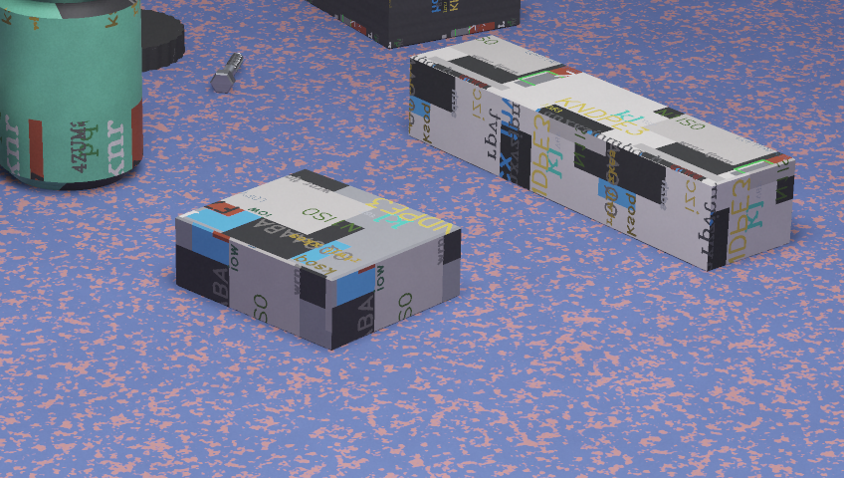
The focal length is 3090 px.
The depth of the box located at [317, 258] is 113 centimeters.
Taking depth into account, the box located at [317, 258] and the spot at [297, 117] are 22 centimeters apart.
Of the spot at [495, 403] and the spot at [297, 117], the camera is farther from the spot at [297, 117].
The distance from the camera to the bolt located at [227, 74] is 137 centimeters.
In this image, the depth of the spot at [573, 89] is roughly 128 centimeters.
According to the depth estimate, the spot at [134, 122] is 126 centimeters from the camera.
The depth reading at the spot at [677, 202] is 120 centimeters.
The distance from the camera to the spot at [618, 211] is 123 centimeters.
